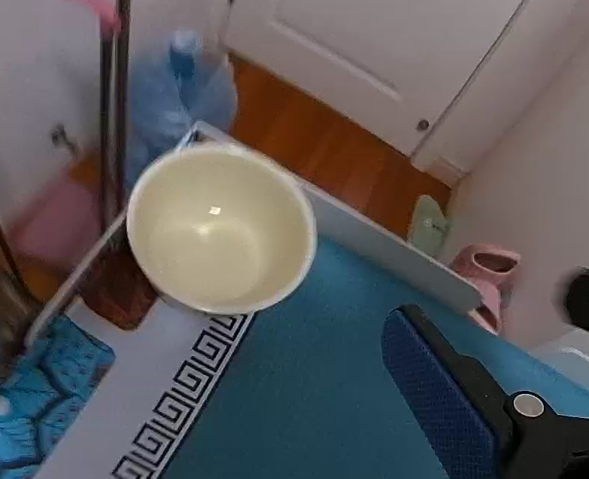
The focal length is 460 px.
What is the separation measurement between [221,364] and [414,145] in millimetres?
1233

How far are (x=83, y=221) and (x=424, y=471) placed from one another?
1.015 m

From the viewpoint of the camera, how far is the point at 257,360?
30.4cm

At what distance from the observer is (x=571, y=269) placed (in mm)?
695

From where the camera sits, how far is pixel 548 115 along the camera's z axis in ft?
3.392

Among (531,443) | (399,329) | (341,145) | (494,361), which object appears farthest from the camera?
(341,145)

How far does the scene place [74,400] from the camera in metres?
0.251

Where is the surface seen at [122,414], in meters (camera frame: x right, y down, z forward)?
(-0.101, 0.112, 0.259)

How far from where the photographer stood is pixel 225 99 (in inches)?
34.40

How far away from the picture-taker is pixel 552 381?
367 mm

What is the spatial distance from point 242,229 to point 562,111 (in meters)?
0.998

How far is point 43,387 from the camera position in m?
0.246

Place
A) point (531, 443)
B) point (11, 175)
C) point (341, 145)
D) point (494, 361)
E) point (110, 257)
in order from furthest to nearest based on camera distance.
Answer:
point (341, 145), point (11, 175), point (494, 361), point (110, 257), point (531, 443)

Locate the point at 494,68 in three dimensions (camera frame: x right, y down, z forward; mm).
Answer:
(549, -422, 1082)

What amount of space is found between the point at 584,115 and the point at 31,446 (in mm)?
1083

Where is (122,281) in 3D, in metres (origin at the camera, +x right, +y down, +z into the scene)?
(-0.110, 0.029, 0.285)

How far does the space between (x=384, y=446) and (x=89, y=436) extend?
0.194m

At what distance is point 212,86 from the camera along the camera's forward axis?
2.766 ft

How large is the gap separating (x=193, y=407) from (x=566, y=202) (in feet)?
2.689

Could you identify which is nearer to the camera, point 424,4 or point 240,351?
point 240,351

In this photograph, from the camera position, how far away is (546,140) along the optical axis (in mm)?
996

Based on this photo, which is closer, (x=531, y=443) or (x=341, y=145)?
(x=531, y=443)

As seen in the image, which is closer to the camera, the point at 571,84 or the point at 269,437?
the point at 269,437
